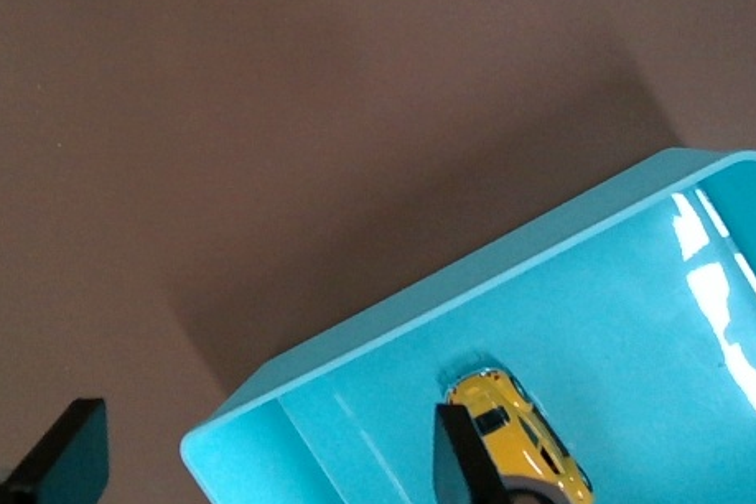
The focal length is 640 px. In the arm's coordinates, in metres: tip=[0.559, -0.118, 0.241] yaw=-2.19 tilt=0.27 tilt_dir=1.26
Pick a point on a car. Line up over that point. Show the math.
Car: at (521, 435)
Spot straight below the gripper: (395, 213)
Error right in the image ≈ 0.078 m
Error up in the image ≈ -0.119 m
Image right, in the arm's axes = (cos(yaw), sin(yaw)) = (cos(-2.19), sin(-2.19)) = (-0.580, -0.814)
Image up, in the arm's axes = (-sin(yaw), cos(yaw)) = (0.814, -0.580)
Move = error right × image right + error up × image up = 0.078 × (-0.580, -0.814) + (-0.119) × (0.814, -0.580) = (-0.142, 0.006) m
Target = tip + move = (0.559, -0.118) + (-0.142, 0.006) = (0.417, -0.112) m
Length of the move = √((-0.142)² + 0.006²) = 0.142 m
Lined up already (within 0.02 m)? 0.142 ≥ 0.02, so no
